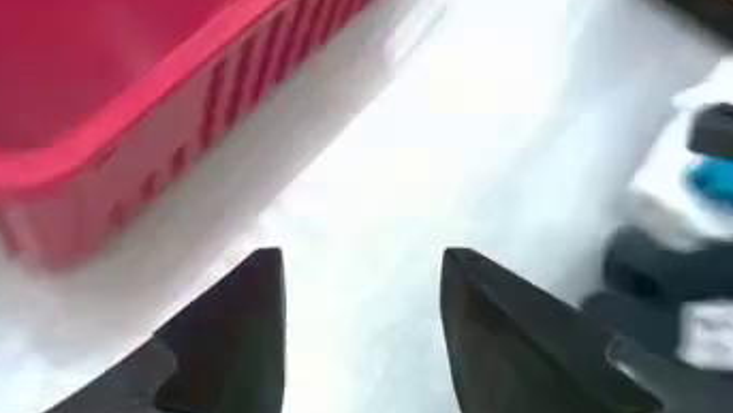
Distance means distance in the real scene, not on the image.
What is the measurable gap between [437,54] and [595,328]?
2.164 ft

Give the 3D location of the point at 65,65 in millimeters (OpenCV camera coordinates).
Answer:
(-248, -116, 541)

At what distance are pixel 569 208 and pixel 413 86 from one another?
18.9 cm

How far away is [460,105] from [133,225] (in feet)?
1.11

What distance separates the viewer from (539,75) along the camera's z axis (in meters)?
0.74

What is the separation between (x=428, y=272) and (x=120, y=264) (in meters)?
0.26

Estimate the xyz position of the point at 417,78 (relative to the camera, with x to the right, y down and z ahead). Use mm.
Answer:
(50, -129, 698)

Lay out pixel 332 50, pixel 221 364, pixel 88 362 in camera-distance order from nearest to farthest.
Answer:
pixel 221 364 → pixel 88 362 → pixel 332 50

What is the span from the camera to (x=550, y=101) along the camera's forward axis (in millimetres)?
730

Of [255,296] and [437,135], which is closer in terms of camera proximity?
[255,296]

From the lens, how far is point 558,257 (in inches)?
25.48

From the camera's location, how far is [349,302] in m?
0.57

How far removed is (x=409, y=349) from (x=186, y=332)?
50.6 centimetres

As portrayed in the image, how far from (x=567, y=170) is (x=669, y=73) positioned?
0.681ft

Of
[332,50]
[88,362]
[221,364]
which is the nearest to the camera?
[221,364]

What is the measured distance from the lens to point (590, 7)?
812 mm

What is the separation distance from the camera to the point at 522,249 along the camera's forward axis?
2.106ft

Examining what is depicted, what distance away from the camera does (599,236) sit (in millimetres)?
671

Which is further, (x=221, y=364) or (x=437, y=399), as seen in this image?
(x=437, y=399)

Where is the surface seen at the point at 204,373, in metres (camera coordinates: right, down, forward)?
(-0.016, 0.016, 0.067)

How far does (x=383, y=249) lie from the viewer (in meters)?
0.60

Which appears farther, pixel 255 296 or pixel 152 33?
pixel 152 33

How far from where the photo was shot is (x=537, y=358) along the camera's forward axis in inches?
2.96
